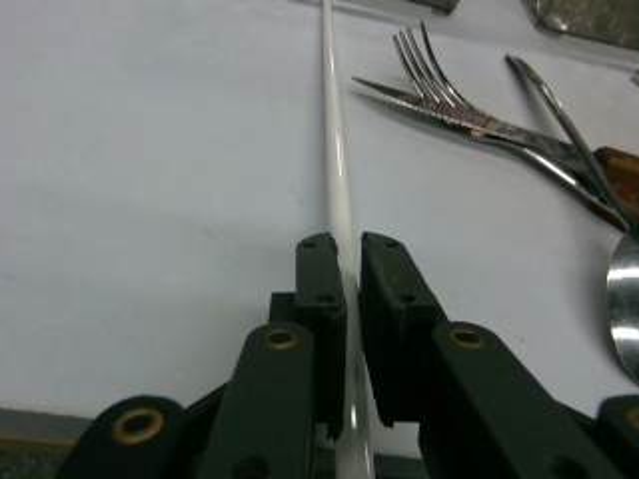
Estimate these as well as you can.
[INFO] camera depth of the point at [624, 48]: 26.8 cm.
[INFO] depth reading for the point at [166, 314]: 10.8 cm.
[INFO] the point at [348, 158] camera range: 15.9 cm.
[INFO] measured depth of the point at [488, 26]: 25.4 cm.
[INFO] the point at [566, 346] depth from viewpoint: 12.9 cm.
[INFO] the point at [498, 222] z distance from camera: 15.5 cm.
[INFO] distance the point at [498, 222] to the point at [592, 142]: 8.6 cm.
